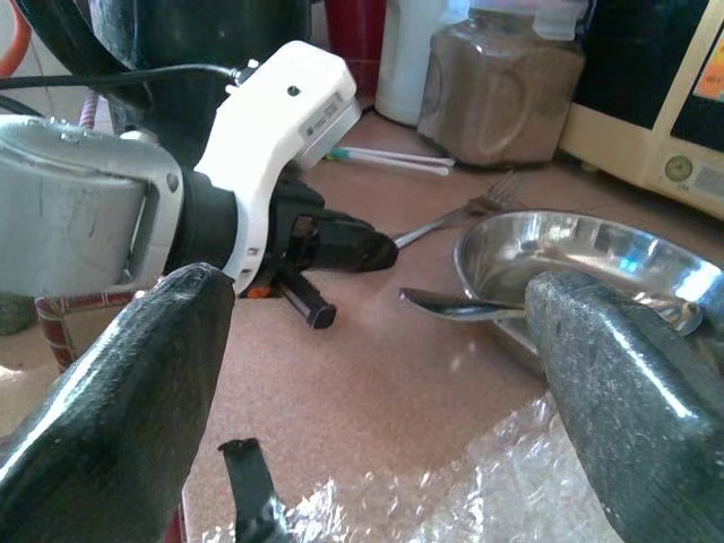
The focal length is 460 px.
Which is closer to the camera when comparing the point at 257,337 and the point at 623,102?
the point at 257,337

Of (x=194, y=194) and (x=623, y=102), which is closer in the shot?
(x=194, y=194)

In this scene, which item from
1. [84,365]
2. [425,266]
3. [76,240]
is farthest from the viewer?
[425,266]

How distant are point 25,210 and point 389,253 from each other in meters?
0.19

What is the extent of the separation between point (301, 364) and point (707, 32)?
0.36m

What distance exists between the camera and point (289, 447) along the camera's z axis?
0.580 feet

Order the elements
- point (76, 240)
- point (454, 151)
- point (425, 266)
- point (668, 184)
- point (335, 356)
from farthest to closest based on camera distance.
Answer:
point (454, 151) → point (668, 184) → point (425, 266) → point (335, 356) → point (76, 240)

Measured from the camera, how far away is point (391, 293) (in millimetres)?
265

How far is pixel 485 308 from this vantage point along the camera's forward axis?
205 mm

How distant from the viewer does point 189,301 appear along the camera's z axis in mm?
78

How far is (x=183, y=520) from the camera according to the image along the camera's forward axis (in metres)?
0.15

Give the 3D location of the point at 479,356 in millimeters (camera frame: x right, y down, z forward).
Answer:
(59, 46, 226)

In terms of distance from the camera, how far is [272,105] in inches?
7.37

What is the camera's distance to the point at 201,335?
0.08 m

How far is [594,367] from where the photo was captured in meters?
0.07

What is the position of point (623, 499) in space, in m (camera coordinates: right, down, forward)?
(0.039, 0.035, 0.067)

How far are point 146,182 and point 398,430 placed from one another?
13.6 centimetres

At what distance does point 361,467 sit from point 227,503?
4.9cm

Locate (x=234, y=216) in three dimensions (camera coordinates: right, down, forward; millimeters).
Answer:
(-53, -20, 186)

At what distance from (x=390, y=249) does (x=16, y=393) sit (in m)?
0.29

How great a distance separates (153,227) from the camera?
0.16 meters

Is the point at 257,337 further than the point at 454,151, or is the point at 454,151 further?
the point at 454,151

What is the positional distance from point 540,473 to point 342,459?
2.93 inches
